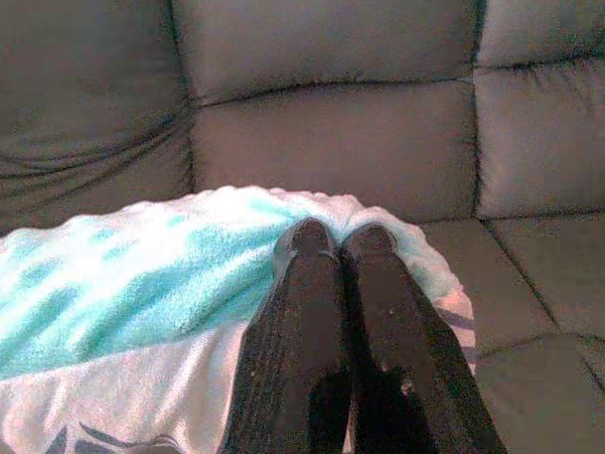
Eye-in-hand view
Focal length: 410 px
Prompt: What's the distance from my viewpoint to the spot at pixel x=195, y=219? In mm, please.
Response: 121 mm

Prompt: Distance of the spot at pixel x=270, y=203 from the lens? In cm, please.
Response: 12.5 cm

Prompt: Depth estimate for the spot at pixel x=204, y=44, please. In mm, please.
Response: 726 mm

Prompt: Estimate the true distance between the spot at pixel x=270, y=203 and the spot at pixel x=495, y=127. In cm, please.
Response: 76.7 cm

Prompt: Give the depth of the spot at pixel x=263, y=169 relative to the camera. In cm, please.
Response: 77.4 cm

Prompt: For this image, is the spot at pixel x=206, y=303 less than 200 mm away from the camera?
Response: yes

